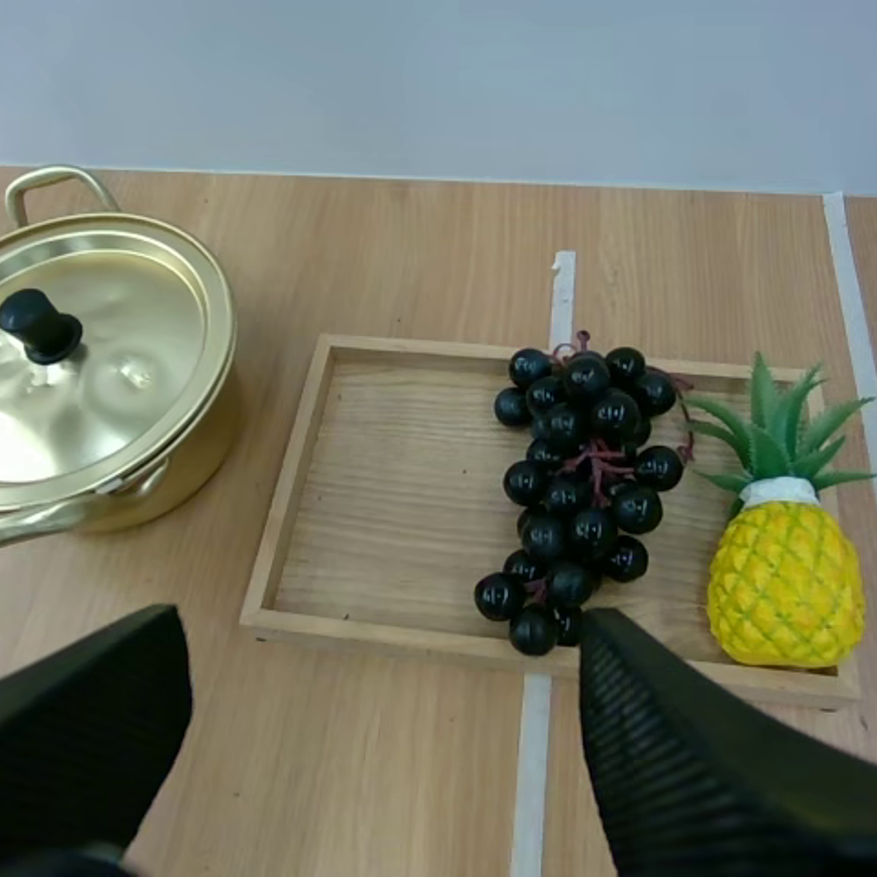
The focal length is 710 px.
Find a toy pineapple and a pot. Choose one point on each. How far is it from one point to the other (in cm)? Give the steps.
Toy pineapple: at (784, 602), depth ≈ 26.2 cm
Pot: at (53, 388), depth ≈ 31.5 cm
Difference in the image plane ≈ 31.5 cm
Depth difference = 31.5 - 26.2 = 5.3 cm
Total distance = √(difference in the image plane² + depth difference²) = √(31.5² + 5.3²) = 31.9 cm
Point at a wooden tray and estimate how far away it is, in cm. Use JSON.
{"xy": [391, 516], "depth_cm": 34.9}
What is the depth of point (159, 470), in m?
0.31
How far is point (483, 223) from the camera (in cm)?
45.0
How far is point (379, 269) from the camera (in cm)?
43.7
